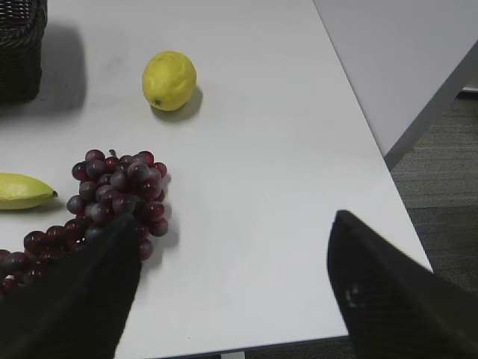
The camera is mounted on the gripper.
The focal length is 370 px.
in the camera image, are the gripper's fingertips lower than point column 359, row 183 yes
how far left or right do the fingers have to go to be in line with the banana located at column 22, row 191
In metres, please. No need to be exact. 0.19 m to the left
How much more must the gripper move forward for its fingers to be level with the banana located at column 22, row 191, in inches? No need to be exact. 8 in
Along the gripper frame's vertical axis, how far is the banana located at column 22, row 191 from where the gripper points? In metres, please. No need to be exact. 0.08 m down
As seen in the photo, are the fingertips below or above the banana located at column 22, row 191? below
